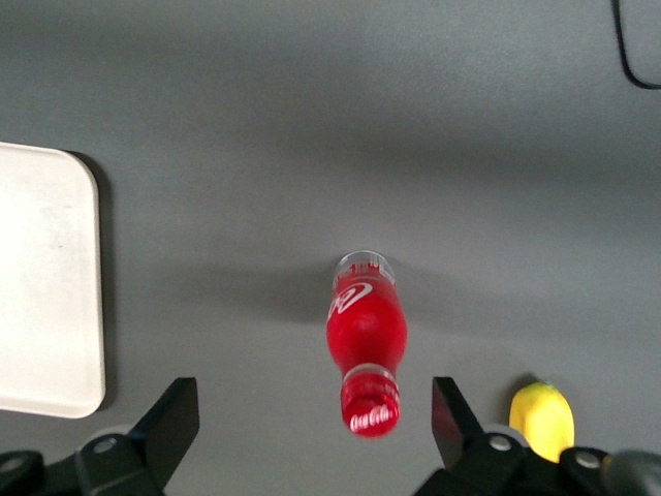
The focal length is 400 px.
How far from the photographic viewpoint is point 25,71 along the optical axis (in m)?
0.32

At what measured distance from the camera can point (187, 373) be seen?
15.24 inches

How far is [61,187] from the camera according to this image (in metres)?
0.34

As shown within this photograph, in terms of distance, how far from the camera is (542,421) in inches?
13.29

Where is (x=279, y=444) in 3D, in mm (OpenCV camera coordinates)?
(-57, 200, 404)

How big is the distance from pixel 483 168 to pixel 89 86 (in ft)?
1.08

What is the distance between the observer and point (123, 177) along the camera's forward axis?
33.9cm

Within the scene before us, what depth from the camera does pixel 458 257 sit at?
0.35 metres

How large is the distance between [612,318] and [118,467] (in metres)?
0.40

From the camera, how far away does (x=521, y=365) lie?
1.212ft

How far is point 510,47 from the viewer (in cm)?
30.2

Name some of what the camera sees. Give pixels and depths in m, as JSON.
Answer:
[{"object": "bottle", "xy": [367, 335], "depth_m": 0.213}]

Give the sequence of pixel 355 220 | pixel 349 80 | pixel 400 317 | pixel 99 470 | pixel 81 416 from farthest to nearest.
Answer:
pixel 81 416
pixel 355 220
pixel 349 80
pixel 400 317
pixel 99 470

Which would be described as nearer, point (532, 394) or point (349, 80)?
point (349, 80)

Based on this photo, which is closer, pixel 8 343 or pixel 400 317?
pixel 400 317

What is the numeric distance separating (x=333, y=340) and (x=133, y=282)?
231 mm

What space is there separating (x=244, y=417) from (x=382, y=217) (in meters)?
0.24

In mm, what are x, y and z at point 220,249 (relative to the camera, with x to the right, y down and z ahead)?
(-102, 1, 353)
